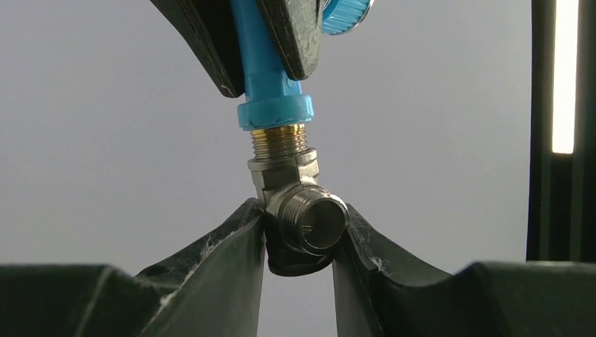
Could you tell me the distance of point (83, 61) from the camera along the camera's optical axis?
599mm

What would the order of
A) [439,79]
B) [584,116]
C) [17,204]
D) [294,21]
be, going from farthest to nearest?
[584,116] > [439,79] > [17,204] > [294,21]

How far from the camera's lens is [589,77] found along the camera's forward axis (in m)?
1.211

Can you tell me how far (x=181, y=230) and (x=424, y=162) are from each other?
0.497 meters

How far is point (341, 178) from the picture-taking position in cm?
66.1

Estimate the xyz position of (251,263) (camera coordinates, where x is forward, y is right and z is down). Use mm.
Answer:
(76, -10, 21)

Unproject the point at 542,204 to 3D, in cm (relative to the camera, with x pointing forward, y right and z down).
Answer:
(148.0, 108.1, 15.8)

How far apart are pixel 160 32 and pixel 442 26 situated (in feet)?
1.814

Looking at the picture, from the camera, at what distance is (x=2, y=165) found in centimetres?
58.0

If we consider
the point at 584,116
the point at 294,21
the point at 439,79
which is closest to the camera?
the point at 294,21

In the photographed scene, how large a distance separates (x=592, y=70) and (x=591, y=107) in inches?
5.38

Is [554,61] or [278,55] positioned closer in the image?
[278,55]

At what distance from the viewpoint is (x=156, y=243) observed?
649mm

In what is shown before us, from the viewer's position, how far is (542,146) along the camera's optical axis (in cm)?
142.5

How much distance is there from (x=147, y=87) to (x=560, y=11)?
4.813ft

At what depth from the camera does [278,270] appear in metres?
0.117

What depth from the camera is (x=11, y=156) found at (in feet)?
1.910

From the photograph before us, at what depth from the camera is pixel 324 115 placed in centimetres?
65.1

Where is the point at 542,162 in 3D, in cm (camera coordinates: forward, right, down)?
(143.1, 104.7, -2.7)

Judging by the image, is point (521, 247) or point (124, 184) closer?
point (124, 184)

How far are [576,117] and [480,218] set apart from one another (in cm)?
94.3

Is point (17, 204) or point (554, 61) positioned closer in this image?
point (17, 204)

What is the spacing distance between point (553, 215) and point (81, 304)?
5.992 feet
